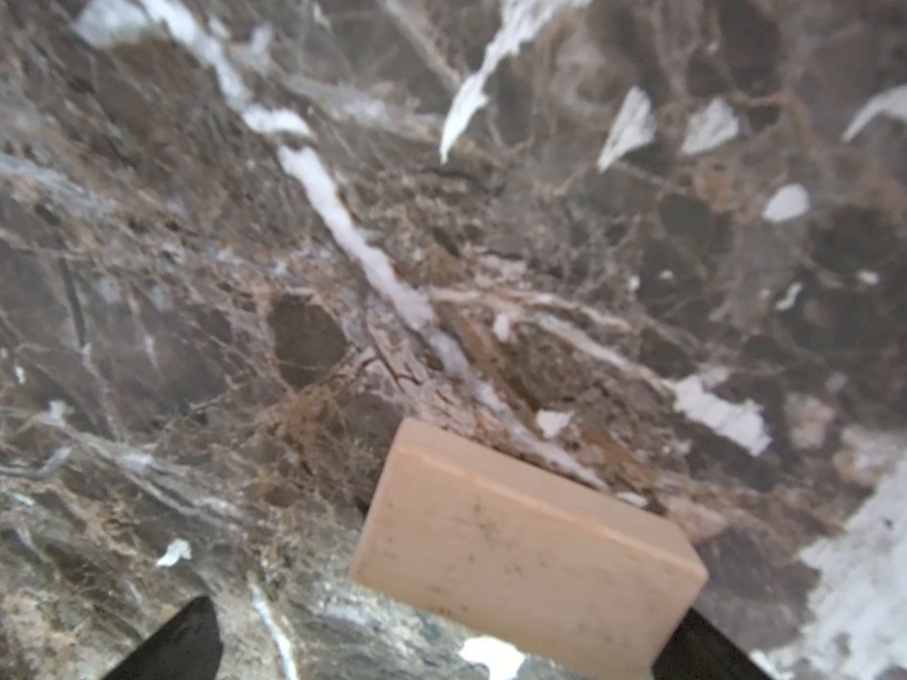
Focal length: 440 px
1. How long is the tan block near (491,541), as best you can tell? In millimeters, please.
I make the tan block near (491,541) about 60 millimetres.
